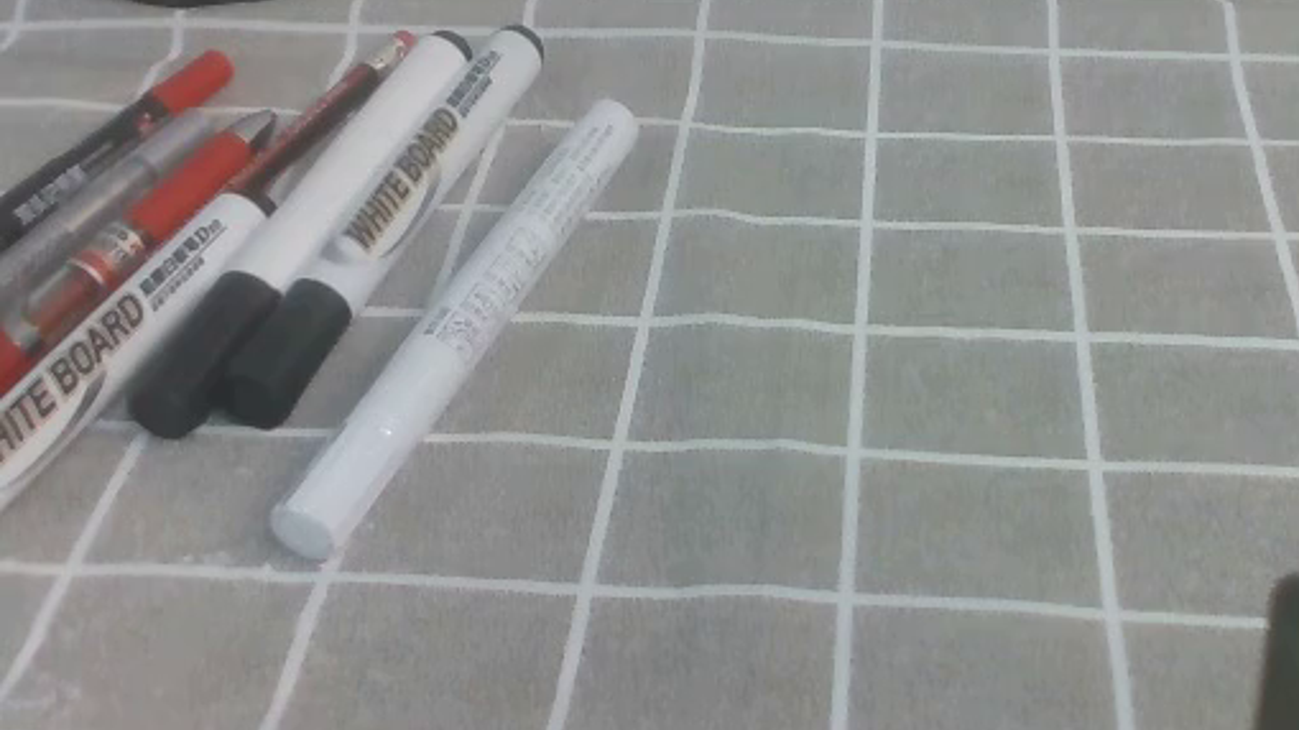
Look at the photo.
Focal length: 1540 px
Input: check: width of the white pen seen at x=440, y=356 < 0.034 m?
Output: Yes.
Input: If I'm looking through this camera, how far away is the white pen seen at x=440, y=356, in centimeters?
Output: 33.2 cm.
